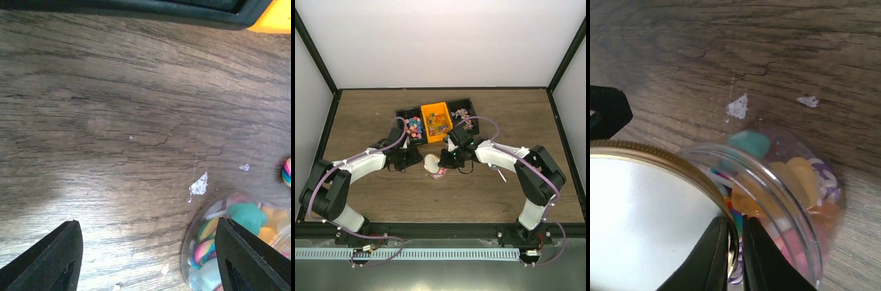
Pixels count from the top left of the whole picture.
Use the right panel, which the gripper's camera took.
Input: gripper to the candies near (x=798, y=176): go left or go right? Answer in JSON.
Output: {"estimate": "right"}
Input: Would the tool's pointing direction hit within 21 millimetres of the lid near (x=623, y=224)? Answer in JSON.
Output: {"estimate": false}
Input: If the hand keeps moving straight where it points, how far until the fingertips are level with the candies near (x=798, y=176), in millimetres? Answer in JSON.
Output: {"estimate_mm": 21}
